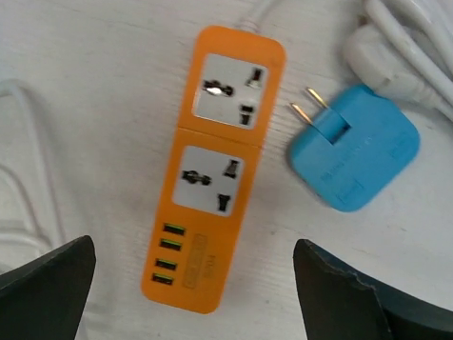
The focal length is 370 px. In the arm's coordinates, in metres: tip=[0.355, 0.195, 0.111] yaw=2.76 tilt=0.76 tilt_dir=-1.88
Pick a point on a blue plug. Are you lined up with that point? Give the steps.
Blue plug: pixel (362, 141)
Where the gripper would land if it went straight down: (205, 221)
Error right in the picture ~ 0.089 m
Error up in the picture ~ 0.045 m
Picture right, in the arm's axes = (cos(yaw), sin(yaw)) = (cos(2.76), sin(2.76)) = (-0.928, 0.372)
Picture up, in the arm's axes = (-sin(yaw), cos(yaw)) = (-0.372, -0.928)
Move = error right * picture right + error up * picture up = 0.089 * (-0.928, 0.372) + 0.045 * (-0.372, -0.928) = (-0.099, -0.009) m
Goal = tip + move = (0.355, 0.195) + (-0.099, -0.009) = (0.256, 0.186) m
Length of the move = sqrt((-0.099)**2 + (-0.009)**2) = 0.099 m
Lined up (within 0.02 m)? 0.099 >= 0.02, so no
